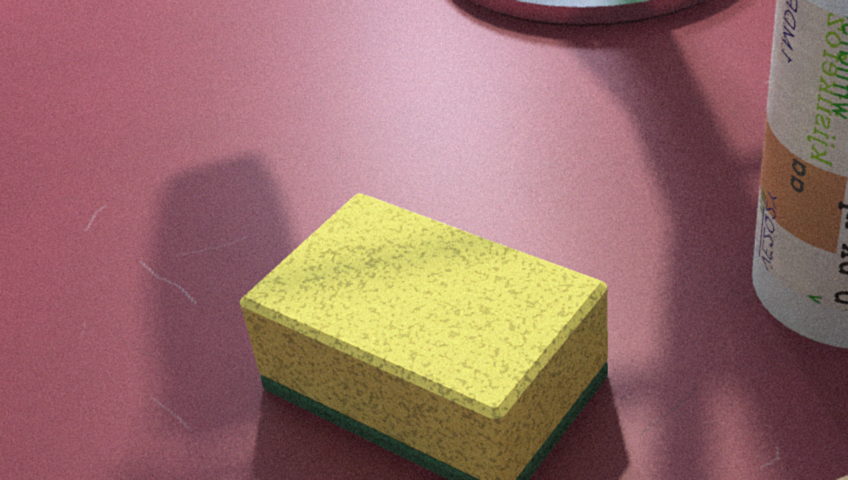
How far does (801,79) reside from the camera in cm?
31.9

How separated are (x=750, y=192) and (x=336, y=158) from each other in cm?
15.1

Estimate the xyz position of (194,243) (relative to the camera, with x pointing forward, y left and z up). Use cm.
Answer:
(43.1, 8.0, -0.1)

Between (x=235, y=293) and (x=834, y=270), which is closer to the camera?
(x=834, y=270)

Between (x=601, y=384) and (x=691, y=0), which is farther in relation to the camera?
(x=691, y=0)

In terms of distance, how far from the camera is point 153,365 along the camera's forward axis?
387 mm

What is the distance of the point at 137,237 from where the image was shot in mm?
437

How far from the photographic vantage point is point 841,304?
352mm

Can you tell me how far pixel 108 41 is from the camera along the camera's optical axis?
21.55 inches

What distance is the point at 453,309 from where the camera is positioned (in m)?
0.337

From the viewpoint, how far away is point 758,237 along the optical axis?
1.223 ft

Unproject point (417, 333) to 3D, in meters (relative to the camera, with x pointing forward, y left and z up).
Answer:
(0.331, 0.002, -0.025)

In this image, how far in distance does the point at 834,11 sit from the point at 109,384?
0.777 feet

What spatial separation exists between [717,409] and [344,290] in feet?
0.364

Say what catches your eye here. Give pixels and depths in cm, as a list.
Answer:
- sponge (430, 340): 32.9 cm

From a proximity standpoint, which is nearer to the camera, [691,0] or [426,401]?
[426,401]

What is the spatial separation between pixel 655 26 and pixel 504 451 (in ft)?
0.824

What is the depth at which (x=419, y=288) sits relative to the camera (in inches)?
13.59
